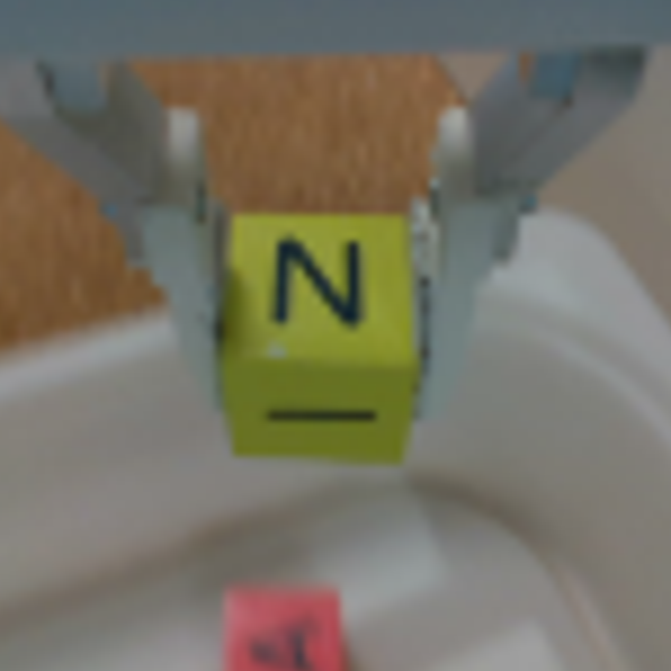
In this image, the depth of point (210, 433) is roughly 29.2 cm.
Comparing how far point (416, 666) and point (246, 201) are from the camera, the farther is point (246, 201).
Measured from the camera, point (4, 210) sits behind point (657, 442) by 13.8 cm.
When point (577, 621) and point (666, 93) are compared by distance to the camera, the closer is point (577, 621).
